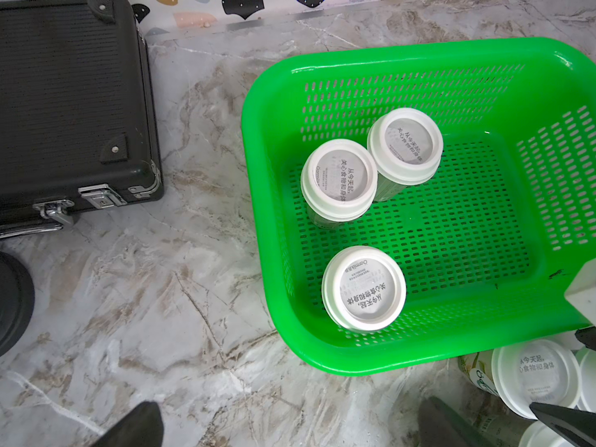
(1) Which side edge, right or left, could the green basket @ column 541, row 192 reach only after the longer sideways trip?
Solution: left
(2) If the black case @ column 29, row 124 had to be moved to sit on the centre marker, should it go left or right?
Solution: right
